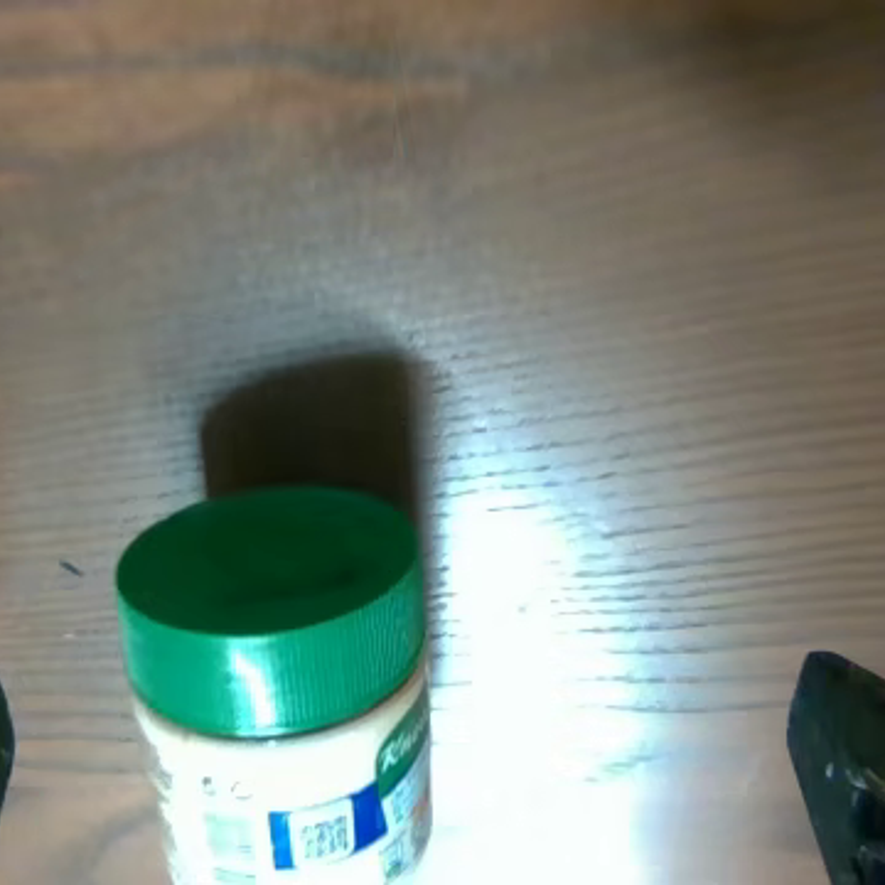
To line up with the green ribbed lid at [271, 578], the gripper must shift left.
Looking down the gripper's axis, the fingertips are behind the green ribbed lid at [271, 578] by 0.058 meters.
